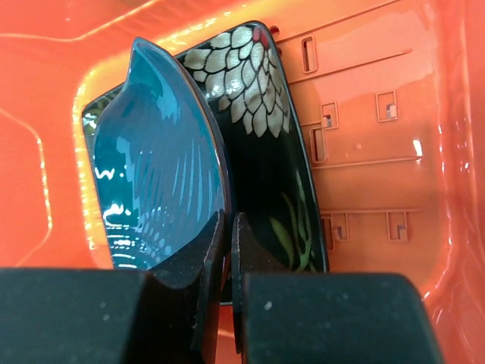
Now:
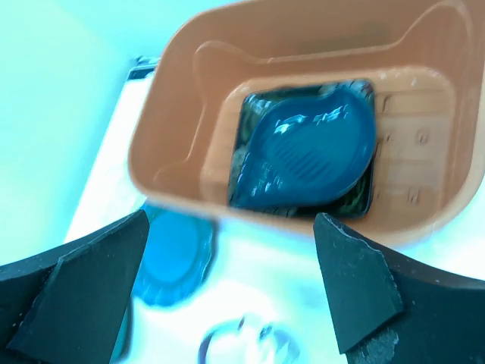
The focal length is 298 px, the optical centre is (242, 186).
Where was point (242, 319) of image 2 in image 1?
out of view
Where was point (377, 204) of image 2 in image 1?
[340, 248]
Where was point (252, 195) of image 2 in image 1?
hidden
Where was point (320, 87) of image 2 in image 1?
[186, 60]
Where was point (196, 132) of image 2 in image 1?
[42, 188]
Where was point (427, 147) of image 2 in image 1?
[401, 127]
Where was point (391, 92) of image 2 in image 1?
[309, 30]
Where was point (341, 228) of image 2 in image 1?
on the gripper
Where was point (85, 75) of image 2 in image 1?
out of view
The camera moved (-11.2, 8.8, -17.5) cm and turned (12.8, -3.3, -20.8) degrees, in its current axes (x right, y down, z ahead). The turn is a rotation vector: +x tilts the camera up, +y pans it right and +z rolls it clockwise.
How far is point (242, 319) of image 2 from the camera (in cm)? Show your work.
In image 1: out of view, so can't triangulate
Depth ≈ 42.3 cm
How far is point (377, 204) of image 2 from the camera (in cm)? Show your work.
In image 1: (340, 248)
Lens distortion: small
With the camera's turn undone = (340, 248) rotated by (-12.8, 3.3, 20.8) degrees = (324, 362)
Disparity in y = 362 - 204 = 158 px
Pixels from centre = 362 - 186 = 176 px
Depth = (focal length × move down - pixels from centre × move ahead) / disparity = (298 × 8.8 - 176 × (-17.5)) / 158 = (2622.4 - (-3080)) / 158 = 5702.4 / 158 = 36.1 cm
